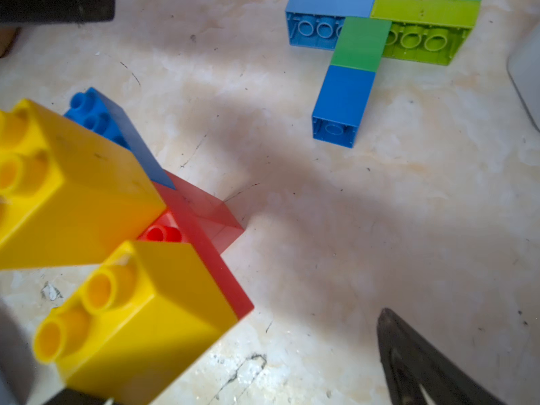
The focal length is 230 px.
If someone at the camera is told to take the leftmost of the two, which do they pick, the yellow brick near (55, 194) or the blue brick near (343, 97)?
A. the yellow brick
B. the blue brick
=> A.
If something struck the yellow brick near (55, 194) on its left as seen in the photo, would the yellow brick near (55, 194) move toward the middle or the edge of the frame?
A. the middle
B. the edge
=> A.
Starting a slow downward pan at the top of the picture, which would a viewer see before the other: the yellow brick near (55, 194) or the blue brick near (343, 97)?
A. the blue brick
B. the yellow brick
=> A.
